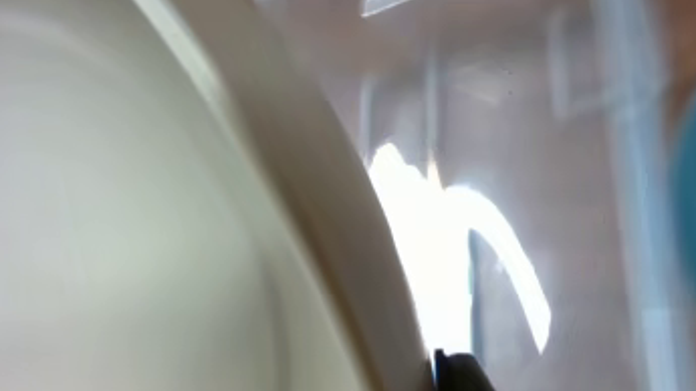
<question>Pick the farther one: pixel 664,275 or pixel 499,39.</question>
<answer>pixel 499,39</answer>
<question>Pick the farther one: pixel 594,29 or pixel 418,73.</question>
<answer>pixel 418,73</answer>
<question>Pick the farther one: pixel 654,307 or pixel 519,75.</question>
<answer>pixel 519,75</answer>
<question>distance camera pixel 491,125
(Unit: inches) Digits only.</question>
<answer>17.1</answer>
<question>how far apart pixel 499,39 and pixel 654,307
(Unit: inches) Digits only.</question>
<answer>8.1</answer>
<question>From pixel 519,75, how far is pixel 664,275 in inches? Digits only.</question>
<answer>6.3</answer>
